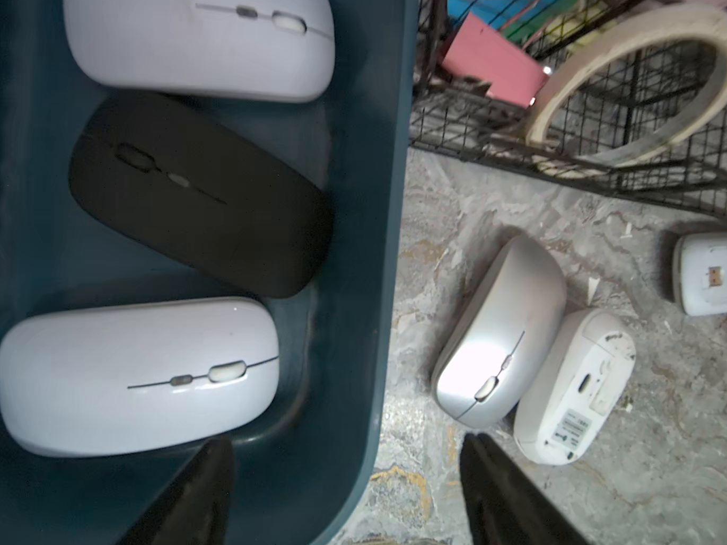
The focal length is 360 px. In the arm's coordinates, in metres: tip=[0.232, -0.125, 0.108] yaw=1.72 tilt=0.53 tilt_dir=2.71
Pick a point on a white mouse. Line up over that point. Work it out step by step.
White mouse: pixel (131, 378)
Spot straight below the gripper: (292, 344)
Gap right in the image ~ -0.069 m
Gap up in the image ~ -0.002 m
Image right, in the arm's axes = (cos(yaw), sin(yaw)) = (cos(1.72), sin(1.72)) = (-0.149, 0.989)
Image up, in the arm's axes = (-sin(yaw), cos(yaw)) = (-0.989, -0.149)
Move = gap right * image right + gap up * image up = -0.069 * (-0.149, 0.989) + (-0.002) * (-0.989, -0.149) = (0.012, -0.068) m
New position = tip + move = (0.232, -0.125) + (0.012, -0.068) = (0.244, -0.193) m
Distance to move = sqrt(0.012**2 + (-0.068)**2) = 0.069 m
Already lined up (within 0.02 m)? 0.069 >= 0.02, so no
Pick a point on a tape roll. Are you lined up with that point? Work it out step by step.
Tape roll: pixel (676, 23)
Spot straight below the gripper: (292, 344)
Gap right in the image ~ 0.142 m
Gap up in the image ~ 0.131 m
Image right, in the arm's axes = (cos(yaw), sin(yaw)) = (cos(1.72), sin(1.72)) = (-0.149, 0.989)
Image up, in the arm's axes = (-sin(yaw), cos(yaw)) = (-0.989, -0.149)
Move = gap right * image right + gap up * image up = 0.142 * (-0.149, 0.989) + 0.131 * (-0.989, -0.149) = (-0.151, 0.121) m
New position = tip + move = (0.232, -0.125) + (-0.151, 0.121) = (0.081, -0.004) m
Distance to move = sqrt((-0.151)**2 + 0.121**2) = 0.193 m
Lined up (within 0.02 m)? 0.193 >= 0.02, so no
